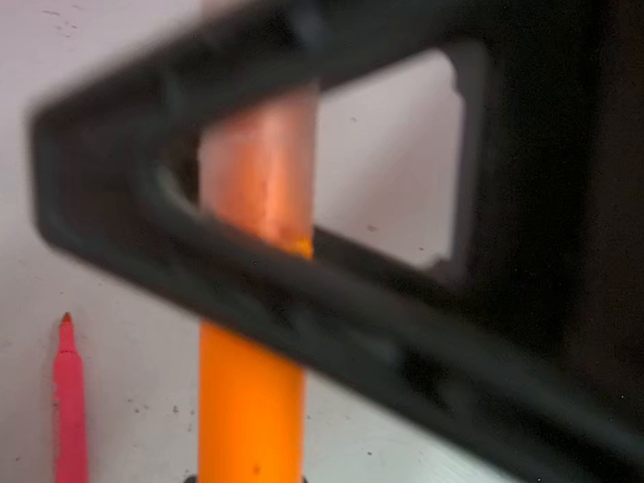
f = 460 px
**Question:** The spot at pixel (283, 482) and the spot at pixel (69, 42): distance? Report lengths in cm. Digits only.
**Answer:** 44.8

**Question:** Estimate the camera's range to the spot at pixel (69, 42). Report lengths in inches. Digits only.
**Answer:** 15.4

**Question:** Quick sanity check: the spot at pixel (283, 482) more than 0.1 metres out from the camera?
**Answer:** no

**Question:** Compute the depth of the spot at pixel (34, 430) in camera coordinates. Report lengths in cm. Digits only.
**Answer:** 20.9

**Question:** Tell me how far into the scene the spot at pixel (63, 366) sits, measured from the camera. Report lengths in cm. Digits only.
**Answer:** 22.0

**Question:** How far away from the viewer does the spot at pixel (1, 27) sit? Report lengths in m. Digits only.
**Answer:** 0.378

